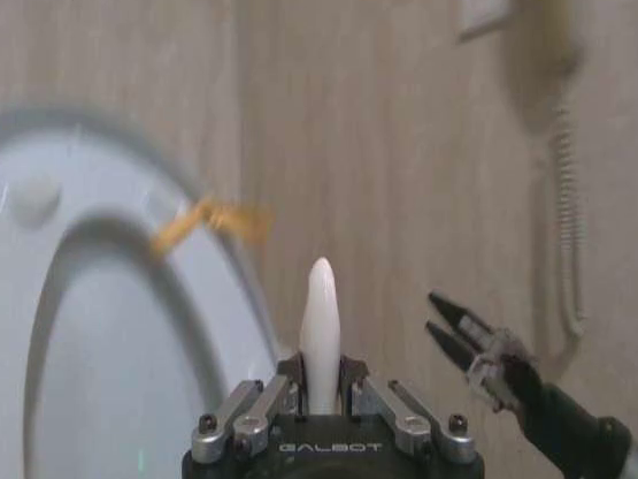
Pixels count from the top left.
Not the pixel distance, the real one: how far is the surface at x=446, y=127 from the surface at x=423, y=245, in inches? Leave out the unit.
6.4
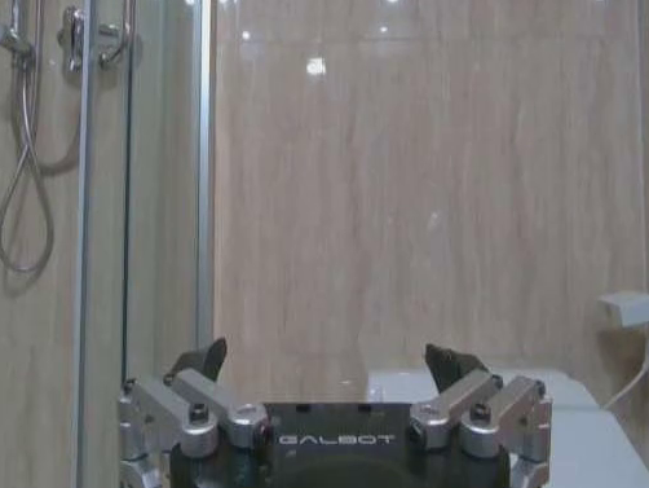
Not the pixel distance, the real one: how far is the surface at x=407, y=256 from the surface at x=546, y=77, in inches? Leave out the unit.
17.5
